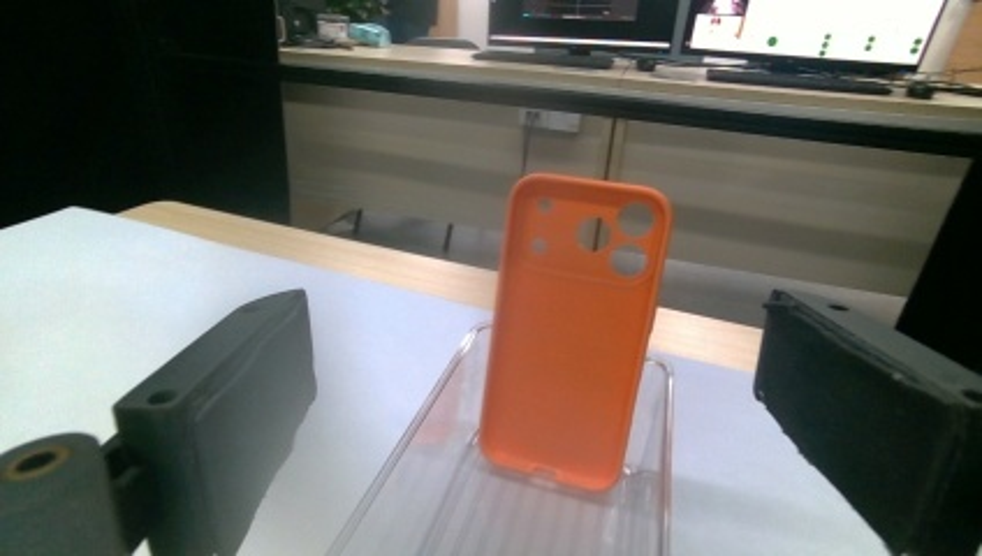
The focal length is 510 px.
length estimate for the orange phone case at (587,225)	15.2cm.
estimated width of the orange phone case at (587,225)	7.5cm.
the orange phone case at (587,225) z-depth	23.6cm.
